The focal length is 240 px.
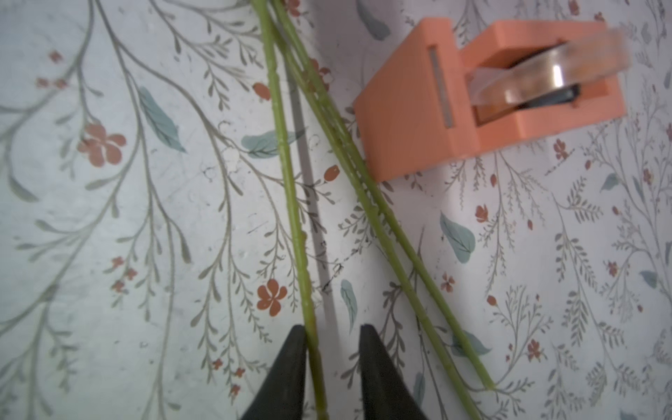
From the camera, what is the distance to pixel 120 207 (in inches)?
3.63

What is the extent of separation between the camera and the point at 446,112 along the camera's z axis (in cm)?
7.6

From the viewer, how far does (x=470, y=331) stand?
14.5 cm

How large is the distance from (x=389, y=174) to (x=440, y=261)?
2.61 inches

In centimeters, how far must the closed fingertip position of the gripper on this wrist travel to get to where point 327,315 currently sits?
2.2

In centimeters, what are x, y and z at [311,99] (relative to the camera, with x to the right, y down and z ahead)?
(-1.1, -5.1, 12.1)

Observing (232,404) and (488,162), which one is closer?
(232,404)

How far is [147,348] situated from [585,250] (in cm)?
29.4

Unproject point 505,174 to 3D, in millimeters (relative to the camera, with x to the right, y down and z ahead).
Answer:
(121, -21, 164)

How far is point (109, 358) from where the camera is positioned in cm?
8.8

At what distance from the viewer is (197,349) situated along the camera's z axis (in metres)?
0.098

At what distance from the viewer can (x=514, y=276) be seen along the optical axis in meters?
0.161

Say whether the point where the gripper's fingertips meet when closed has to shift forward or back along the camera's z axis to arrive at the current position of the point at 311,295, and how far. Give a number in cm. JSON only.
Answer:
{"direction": "forward", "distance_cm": 1.9}

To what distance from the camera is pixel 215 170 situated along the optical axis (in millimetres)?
104

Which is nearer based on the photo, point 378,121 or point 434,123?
point 434,123

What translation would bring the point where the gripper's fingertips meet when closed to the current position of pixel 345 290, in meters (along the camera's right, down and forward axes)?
(0.005, -0.010, 0.025)

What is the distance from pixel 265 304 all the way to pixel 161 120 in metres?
0.087

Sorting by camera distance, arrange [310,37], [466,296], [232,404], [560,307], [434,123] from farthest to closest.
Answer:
[560,307] → [466,296] → [310,37] → [232,404] → [434,123]

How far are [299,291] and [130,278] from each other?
6.8cm

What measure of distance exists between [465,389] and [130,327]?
6.93 inches

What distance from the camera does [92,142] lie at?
91 mm

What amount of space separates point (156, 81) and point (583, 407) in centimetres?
33.3

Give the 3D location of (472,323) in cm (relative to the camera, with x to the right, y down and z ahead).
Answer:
(8.7, 6.9, 14.6)

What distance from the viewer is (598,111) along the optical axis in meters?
0.105

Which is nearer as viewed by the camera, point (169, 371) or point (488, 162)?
point (169, 371)

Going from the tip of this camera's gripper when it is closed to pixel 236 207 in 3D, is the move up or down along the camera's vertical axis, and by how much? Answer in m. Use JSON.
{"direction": "up", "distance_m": 0.050}

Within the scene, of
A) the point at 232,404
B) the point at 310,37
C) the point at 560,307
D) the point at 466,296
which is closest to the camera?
the point at 232,404
